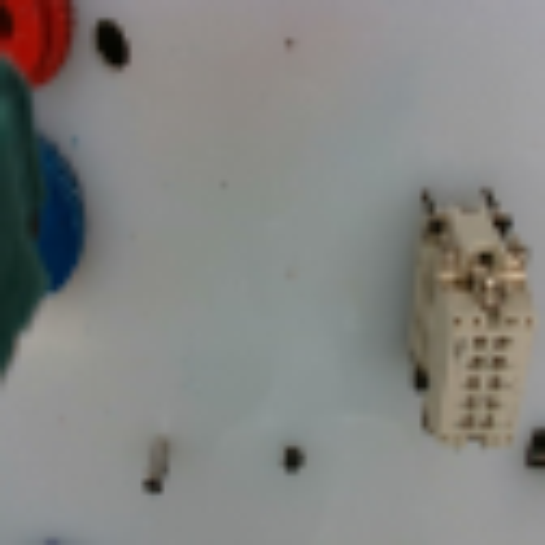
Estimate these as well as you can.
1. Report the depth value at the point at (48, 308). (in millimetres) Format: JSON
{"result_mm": 349}
